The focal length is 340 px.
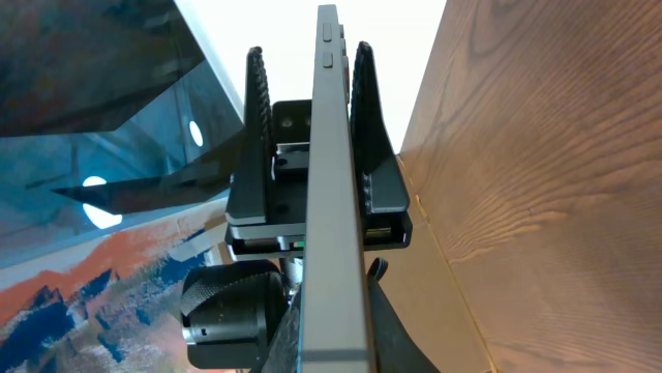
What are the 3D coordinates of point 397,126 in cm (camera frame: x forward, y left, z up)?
(83.9, -17.4, 14.4)

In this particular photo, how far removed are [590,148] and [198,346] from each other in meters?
0.41

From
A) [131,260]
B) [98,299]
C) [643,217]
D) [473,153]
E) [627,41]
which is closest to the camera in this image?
[627,41]

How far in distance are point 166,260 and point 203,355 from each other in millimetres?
521

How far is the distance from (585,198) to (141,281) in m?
0.73

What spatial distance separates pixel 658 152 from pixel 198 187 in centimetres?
78.6

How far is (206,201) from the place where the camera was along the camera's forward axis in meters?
0.79

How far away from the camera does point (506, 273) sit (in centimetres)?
59.8

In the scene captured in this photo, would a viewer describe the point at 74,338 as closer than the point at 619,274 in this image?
No

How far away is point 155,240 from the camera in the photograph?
27.75 inches

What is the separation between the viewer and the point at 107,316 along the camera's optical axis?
61.2 centimetres

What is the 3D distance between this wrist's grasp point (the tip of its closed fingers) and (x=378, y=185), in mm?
78

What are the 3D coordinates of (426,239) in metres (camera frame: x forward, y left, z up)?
(0.923, -0.272, -0.151)

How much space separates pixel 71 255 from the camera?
0.66m

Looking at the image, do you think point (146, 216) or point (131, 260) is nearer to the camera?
point (131, 260)

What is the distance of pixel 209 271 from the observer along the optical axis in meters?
0.24

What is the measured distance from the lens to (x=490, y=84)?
18.55 inches

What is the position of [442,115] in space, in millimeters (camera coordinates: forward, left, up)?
(649, -221, 134)

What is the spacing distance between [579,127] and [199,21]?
463 mm

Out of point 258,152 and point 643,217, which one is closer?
point 258,152

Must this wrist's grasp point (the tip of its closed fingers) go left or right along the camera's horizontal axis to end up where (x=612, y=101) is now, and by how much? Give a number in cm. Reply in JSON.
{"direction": "right", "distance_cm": 26.2}

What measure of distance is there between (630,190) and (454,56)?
12.47 inches

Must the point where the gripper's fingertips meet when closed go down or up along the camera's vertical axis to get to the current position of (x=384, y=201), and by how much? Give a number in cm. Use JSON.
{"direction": "up", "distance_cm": 2.7}

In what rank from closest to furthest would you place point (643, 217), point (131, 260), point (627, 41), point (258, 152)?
point (258, 152) < point (627, 41) < point (643, 217) < point (131, 260)

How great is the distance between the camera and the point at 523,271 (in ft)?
1.77

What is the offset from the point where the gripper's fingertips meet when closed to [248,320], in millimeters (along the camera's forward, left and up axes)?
(130, 53, -56)

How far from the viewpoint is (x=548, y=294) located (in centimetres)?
49.4
